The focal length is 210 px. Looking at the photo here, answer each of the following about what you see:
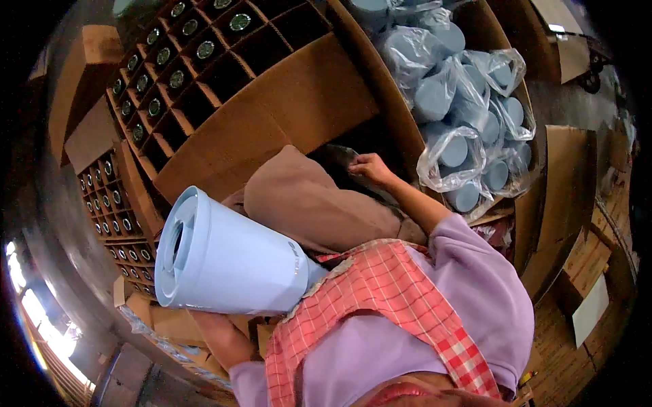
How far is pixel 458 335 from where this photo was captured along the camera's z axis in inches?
5.08

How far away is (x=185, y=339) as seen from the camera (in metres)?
0.693

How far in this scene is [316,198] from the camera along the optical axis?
1.010 ft

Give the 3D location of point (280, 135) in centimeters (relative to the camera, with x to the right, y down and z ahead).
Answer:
(-10.0, -16.9, 48.1)

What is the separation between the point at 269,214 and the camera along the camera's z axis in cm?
29.7

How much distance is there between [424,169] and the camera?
0.406 m

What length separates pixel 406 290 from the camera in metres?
0.192

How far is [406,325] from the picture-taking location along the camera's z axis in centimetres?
16.2

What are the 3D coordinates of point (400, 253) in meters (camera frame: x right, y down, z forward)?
(0.095, 0.059, 0.240)

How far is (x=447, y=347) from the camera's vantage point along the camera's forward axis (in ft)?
0.416

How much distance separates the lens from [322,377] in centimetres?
16.3

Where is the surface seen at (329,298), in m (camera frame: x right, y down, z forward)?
(0.008, 0.115, 0.242)
